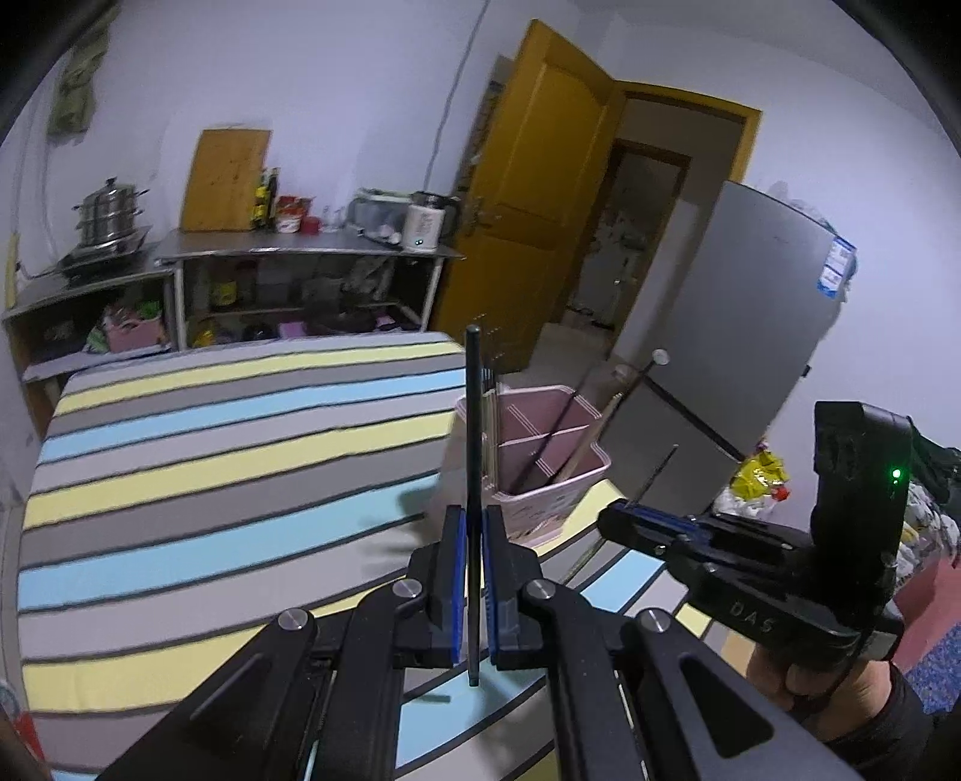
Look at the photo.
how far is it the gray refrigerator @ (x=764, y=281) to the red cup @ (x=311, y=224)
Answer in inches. 65.2 inches
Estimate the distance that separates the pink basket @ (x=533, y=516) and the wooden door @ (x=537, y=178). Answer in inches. 67.9 inches
